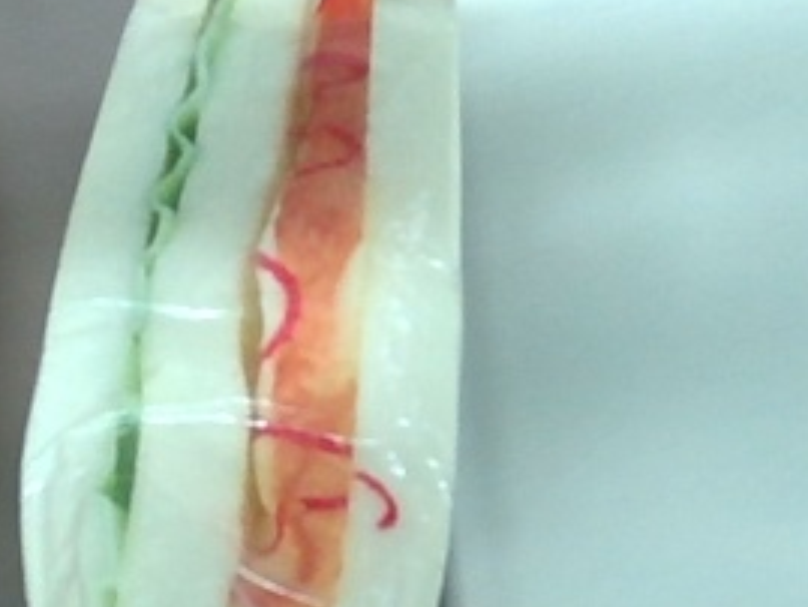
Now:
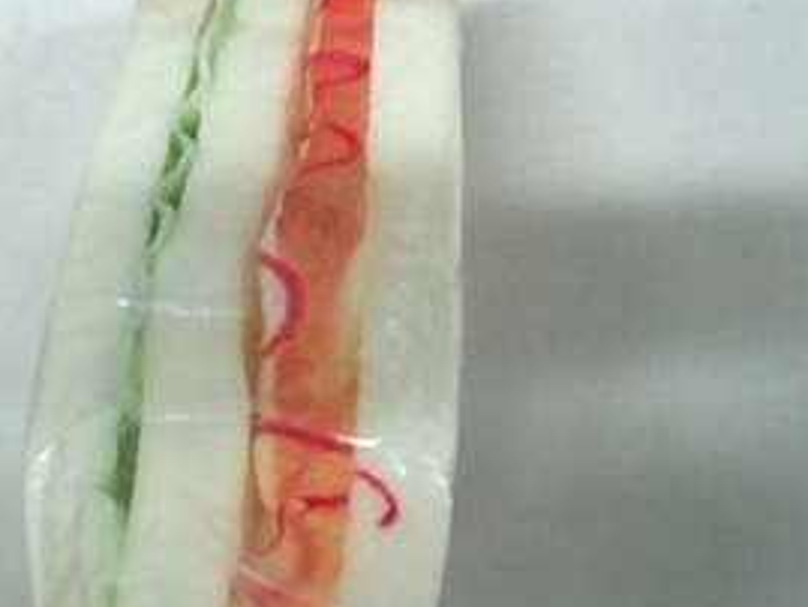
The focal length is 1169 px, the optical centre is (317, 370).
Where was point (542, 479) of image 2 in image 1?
out of view
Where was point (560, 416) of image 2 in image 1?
out of view
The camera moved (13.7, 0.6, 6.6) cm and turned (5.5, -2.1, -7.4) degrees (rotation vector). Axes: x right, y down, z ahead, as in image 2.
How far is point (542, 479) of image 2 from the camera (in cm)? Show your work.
In image 1: out of view, so can't triangulate
Estimated depth ≈ 23.1 cm
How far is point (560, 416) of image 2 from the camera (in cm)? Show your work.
In image 1: out of view, so can't triangulate
Estimated depth ≈ 22.7 cm
